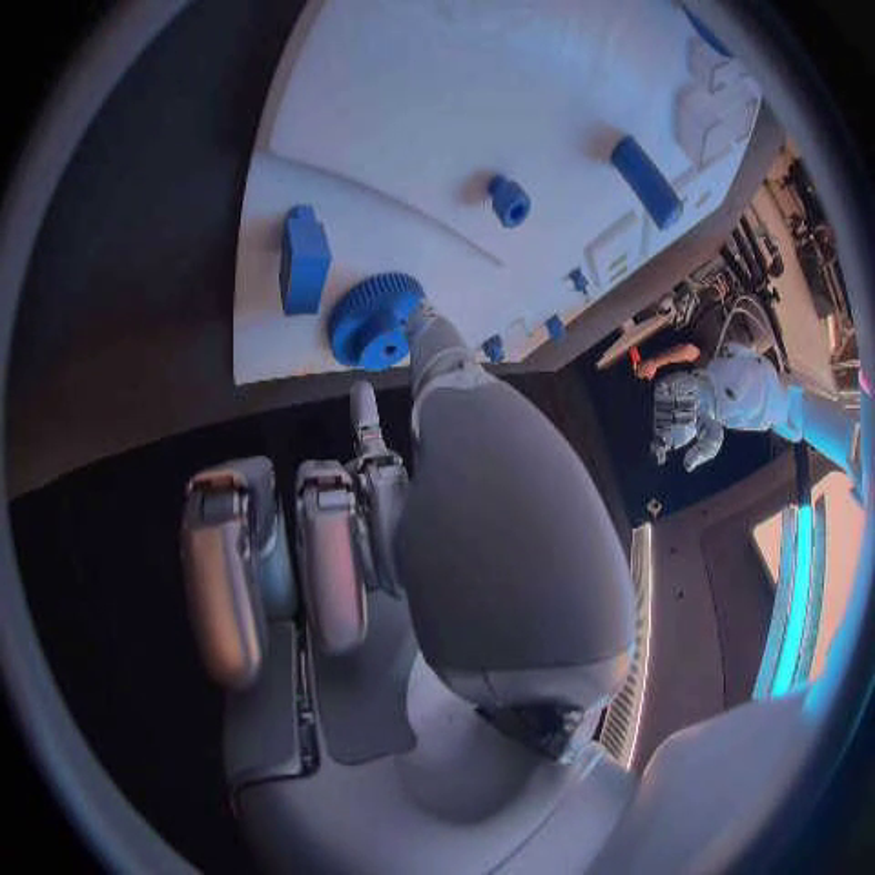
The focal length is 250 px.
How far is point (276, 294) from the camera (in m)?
0.089
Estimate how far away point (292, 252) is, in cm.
5.8
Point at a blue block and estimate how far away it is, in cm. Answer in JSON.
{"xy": [305, 259], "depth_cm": 5.9}
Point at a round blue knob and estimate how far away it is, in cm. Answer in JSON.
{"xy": [365, 329], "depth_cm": 12.2}
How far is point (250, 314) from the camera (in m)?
0.089
